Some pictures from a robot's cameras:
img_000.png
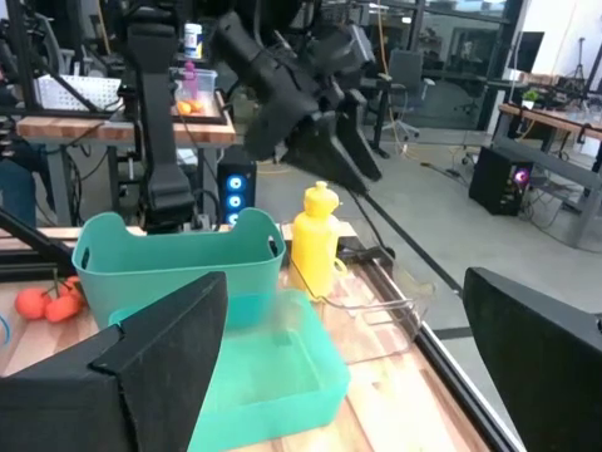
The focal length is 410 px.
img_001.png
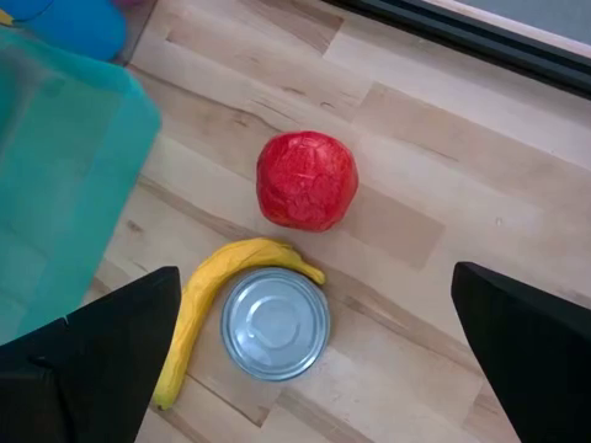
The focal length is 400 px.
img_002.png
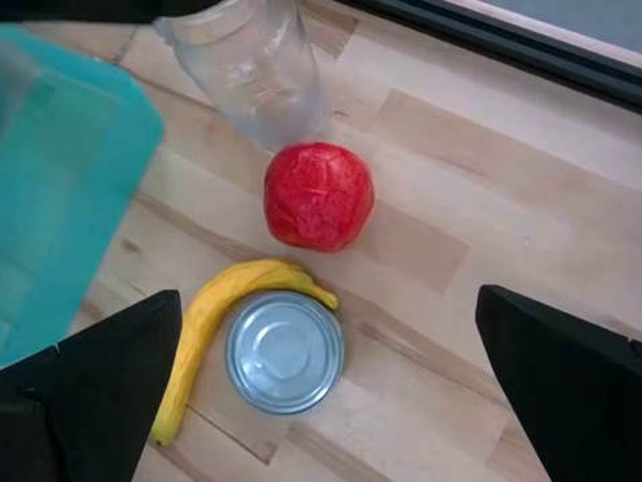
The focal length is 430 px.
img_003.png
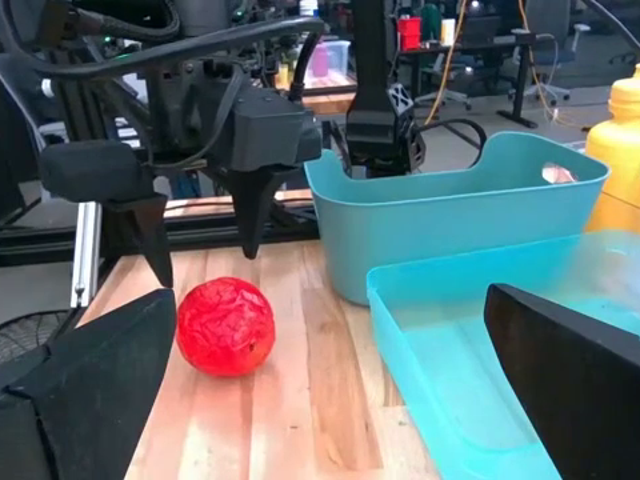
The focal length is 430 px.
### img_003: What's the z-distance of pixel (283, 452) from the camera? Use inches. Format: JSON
{"estimate_in": 11.5}

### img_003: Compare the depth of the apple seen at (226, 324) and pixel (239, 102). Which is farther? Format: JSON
{"estimate": "apple seen at (226, 324)"}

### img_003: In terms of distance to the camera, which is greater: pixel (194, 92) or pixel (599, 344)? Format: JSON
{"estimate": "pixel (194, 92)"}

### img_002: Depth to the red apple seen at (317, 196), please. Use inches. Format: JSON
{"estimate_in": 10.9}

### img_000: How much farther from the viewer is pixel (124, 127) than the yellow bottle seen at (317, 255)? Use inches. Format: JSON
{"estimate_in": 36.5}

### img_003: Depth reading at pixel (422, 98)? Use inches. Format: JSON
{"estimate_in": 162.0}

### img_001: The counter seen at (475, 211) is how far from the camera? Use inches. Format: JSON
{"estimate_in": 12.6}

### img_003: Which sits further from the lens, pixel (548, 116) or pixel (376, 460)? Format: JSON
{"estimate": "pixel (548, 116)"}

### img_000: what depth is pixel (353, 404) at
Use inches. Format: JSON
{"estimate_in": 19.5}

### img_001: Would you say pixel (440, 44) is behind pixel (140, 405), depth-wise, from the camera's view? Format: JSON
{"estimate": true}

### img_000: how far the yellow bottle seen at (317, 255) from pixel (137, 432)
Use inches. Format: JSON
{"estimate_in": 22.1}

